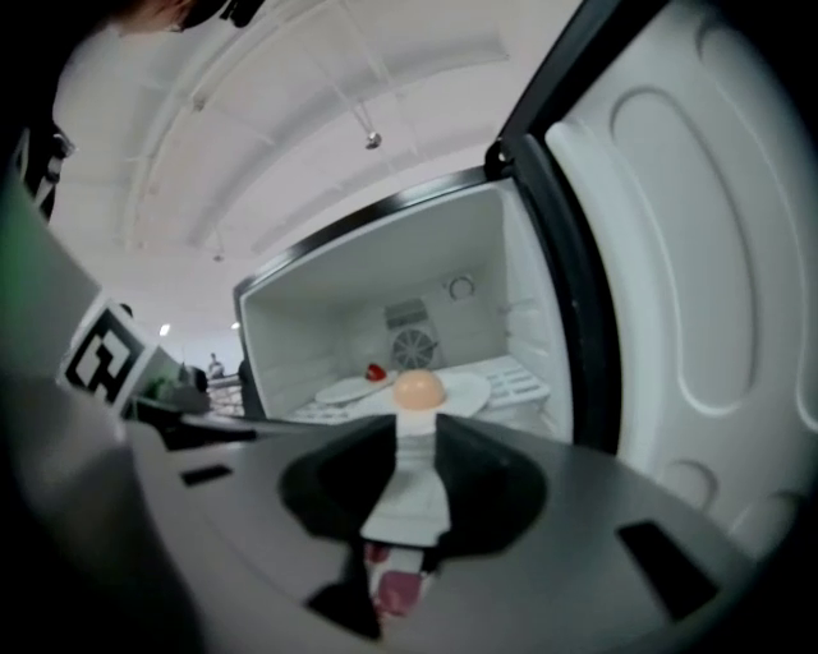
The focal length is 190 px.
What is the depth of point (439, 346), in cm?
36.6
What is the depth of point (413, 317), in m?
0.378
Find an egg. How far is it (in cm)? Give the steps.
Pixel: (418, 391)
Opposite edges: (394, 390), (444, 390)
Size in the image = 444 - 394 = 50 px
True size ≈ 4.9 cm
Distance = focal length × true size / size in the image = 190 × 4.9 / 50 = 18.6 cm
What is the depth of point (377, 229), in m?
0.173
